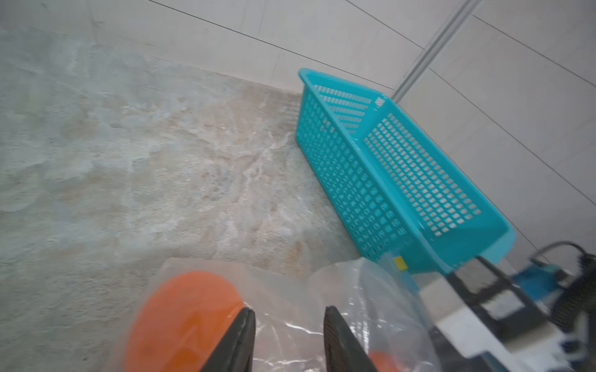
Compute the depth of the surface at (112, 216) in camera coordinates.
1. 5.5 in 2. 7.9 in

2. 7.9 in

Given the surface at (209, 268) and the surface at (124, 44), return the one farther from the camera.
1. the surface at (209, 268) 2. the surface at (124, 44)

2. the surface at (124, 44)

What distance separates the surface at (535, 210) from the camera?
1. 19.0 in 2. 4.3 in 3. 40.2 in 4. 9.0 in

1. 19.0 in

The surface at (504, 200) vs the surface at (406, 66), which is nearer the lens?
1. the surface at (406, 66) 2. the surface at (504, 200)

2. the surface at (504, 200)

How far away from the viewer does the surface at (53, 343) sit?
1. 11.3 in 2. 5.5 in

2. 5.5 in

